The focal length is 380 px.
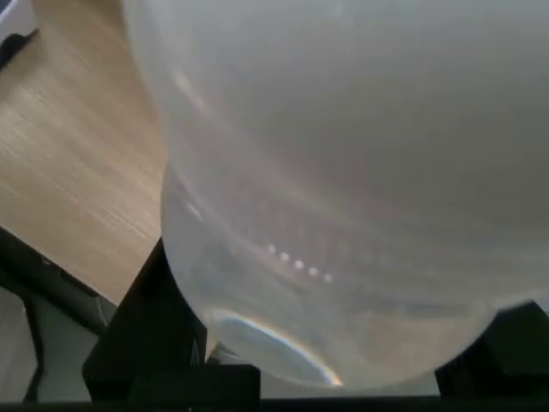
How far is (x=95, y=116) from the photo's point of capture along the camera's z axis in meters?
0.461

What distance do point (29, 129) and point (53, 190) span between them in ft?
0.251

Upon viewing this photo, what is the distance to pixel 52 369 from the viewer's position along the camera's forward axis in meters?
0.957

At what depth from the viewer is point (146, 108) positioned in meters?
0.491

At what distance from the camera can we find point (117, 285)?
42.0 centimetres

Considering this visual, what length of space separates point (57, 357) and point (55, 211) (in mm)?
746

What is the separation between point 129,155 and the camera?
467mm

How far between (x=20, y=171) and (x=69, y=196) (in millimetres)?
56

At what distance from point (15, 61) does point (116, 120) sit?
5.02 inches

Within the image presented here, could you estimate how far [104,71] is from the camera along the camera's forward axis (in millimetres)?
481

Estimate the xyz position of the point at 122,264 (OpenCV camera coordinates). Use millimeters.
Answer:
(-174, 67, 430)

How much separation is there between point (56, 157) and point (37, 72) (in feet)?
0.358

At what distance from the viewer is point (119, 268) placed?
0.427 m

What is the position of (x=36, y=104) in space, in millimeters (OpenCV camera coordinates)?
(-279, -119, 435)

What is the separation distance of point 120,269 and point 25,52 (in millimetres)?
285

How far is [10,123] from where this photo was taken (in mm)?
419

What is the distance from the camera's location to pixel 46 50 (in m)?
0.455

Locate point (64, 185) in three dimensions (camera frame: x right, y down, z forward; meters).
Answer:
(-0.239, -0.023, 0.426)
